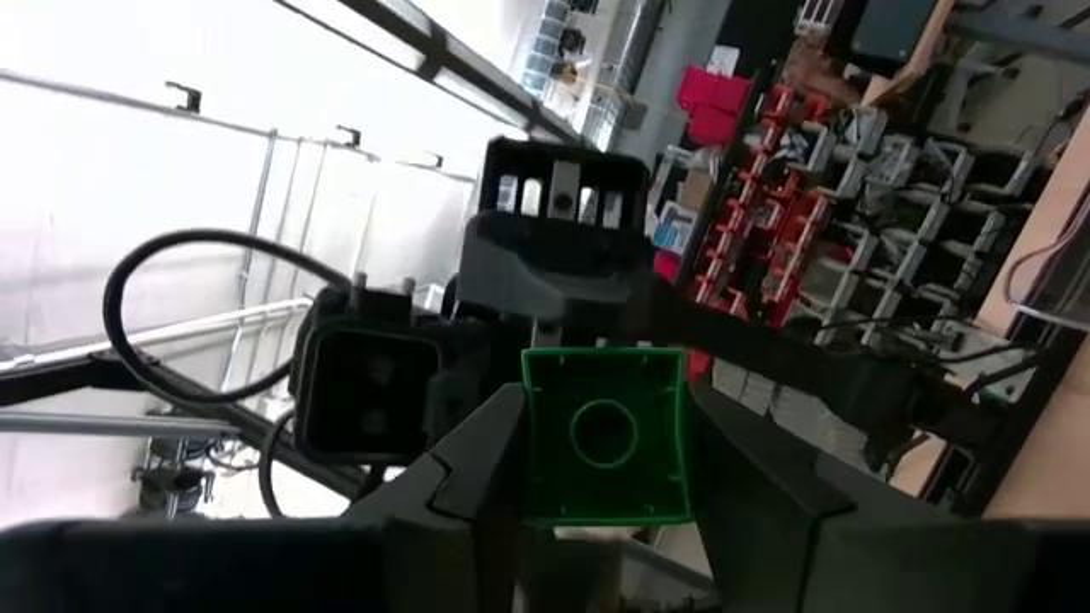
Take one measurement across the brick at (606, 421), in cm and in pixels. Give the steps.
Actual span ≈ 3.1 cm
Endpoints: (605, 347), (608, 524)
Span in pixels = √((608 − 605)² + (524 − 347)²) = 177 px
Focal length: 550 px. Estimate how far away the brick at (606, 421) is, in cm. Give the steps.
Depth = focal length × actual span / span in pixels = 550 × 3.1 / 177 = 9.6 cm
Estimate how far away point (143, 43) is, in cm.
177.7
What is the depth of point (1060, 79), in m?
2.34
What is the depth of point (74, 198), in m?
1.80
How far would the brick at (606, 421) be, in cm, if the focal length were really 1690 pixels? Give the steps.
Depth = focal length × actual span / span in pixels = 1690 × 3.1 / 177 = 29.6 cm
